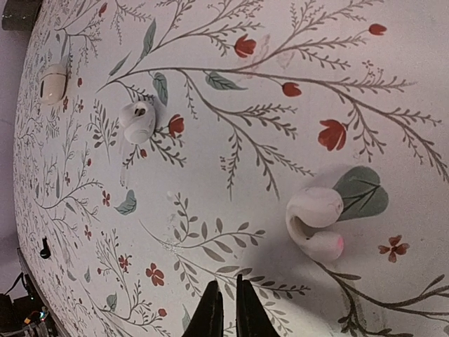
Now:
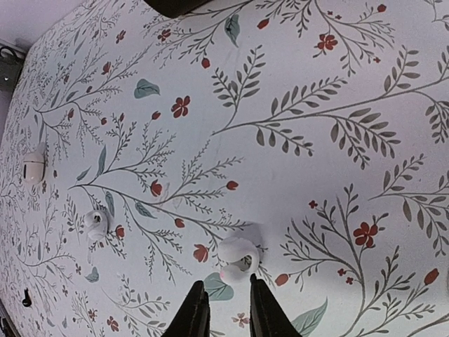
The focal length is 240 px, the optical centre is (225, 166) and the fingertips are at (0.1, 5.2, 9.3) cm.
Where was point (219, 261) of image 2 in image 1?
[366, 146]
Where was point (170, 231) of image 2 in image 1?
[272, 105]
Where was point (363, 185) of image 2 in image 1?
out of view
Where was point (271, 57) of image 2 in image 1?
out of view
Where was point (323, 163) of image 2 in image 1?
out of view
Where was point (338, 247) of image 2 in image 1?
out of view
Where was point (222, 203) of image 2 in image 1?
[366, 53]
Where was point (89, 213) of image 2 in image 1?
[127, 106]
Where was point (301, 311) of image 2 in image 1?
out of view
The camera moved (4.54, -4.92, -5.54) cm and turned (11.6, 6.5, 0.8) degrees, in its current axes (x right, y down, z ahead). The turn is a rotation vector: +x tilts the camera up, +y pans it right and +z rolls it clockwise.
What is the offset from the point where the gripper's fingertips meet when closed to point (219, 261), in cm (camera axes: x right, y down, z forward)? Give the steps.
Match in image 1: (366, 146)
Lens distortion: too large to triangulate
Depth ~ 13.7 cm
Right of the camera ~ -0.4 cm
Down from the camera ~ 5.7 cm
Offset = (right, down, depth) - fingertips = (-0.4, 5.7, 13.7) - (0.1, 5.2, 9.3) = (-0.5, 0.5, 4.4) cm
Between the fingers? no
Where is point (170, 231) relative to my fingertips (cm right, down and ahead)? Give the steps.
Match in image 1: (272, 105)
Lens distortion: small
With the camera's turn undone = (272, 105) rotated by (-11.6, -6.5, -0.8) degrees = (243, 155)
Disparity in y = 155 - 231 = -76 px
Pixels from centre = 155 - 166 = -11 px
Depth = (focal length * move down - pixels from centre * move ahead) / disparity = (240 * (-4.92) - (-11) * (-5.54)) / (-76) = (-1180.8 - 60.94) / (-76) = -1241.74 / (-76) = 16.3 cm
Right of the camera ~ -3.9 cm
Down from the camera ~ 4.6 cm
Offset = (right, down, depth) - fingertips = (-3.9, 4.6, 16.3) - (0.1, 5.2, 9.3) = (-4.0, -0.6, 7.0) cm
Between the fingers? no
